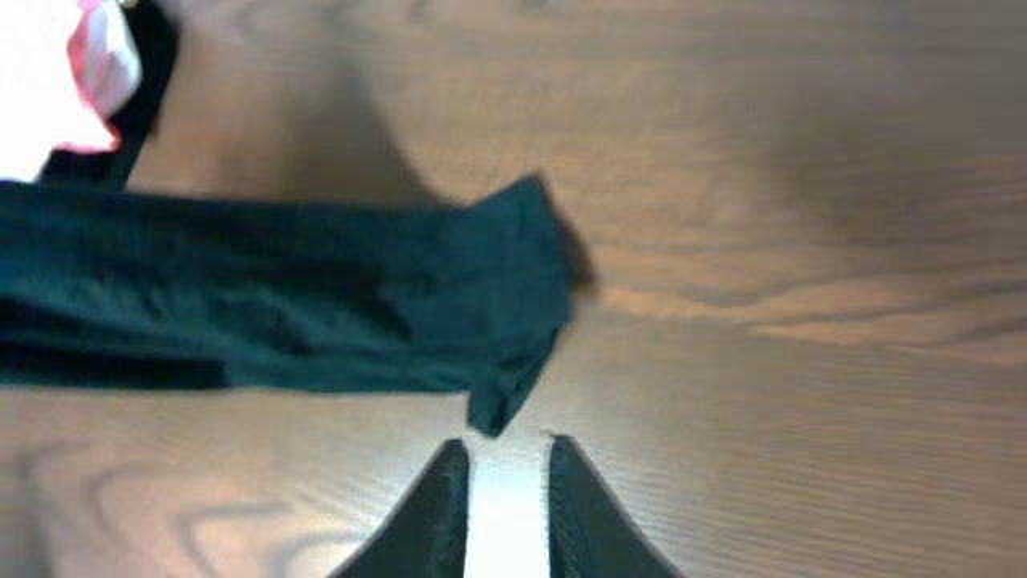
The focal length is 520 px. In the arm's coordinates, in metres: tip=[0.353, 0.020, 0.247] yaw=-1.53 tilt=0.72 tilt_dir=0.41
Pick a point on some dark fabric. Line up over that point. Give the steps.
Dark fabric: pixel (312, 307)
Going straight down, the gripper lands at: (629, 430)
Error right in the picture ≈ -0.205 m
Error up in the picture ≈ 0.078 m
Picture right, in the arm's axes = (cos(yaw), sin(yaw)) = (cos(-1.53), sin(-1.53)) = (0.041, -0.999)
Picture up, in the arm's axes = (-sin(yaw), cos(yaw)) = (0.999, 0.041)
Move = error right · picture right + error up · picture up = -0.205 · (0.041, -0.999) + 0.078 · (0.999, 0.041) = (0.070, 0.208) m
Target = tip + move = (0.353, 0.020) + (0.070, 0.208) = (0.423, 0.228) m
Length of the move = √(0.070² + 0.208²) = 0.219 m
Lined up to begin with (within 0.02 m)? 0.219 ≥ 0.02, so no
